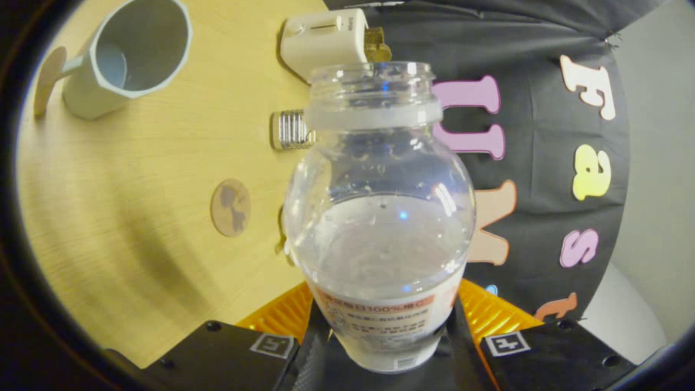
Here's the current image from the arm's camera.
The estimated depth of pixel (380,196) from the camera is 7.0 centimeters.
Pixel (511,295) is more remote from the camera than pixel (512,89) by 12.0 centimeters.
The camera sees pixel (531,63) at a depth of 64.3 centimeters.
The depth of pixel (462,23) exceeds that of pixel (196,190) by 41.9 centimeters.
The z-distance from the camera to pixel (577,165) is 67.0 centimeters.
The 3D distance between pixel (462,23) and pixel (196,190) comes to 104.0 centimeters.
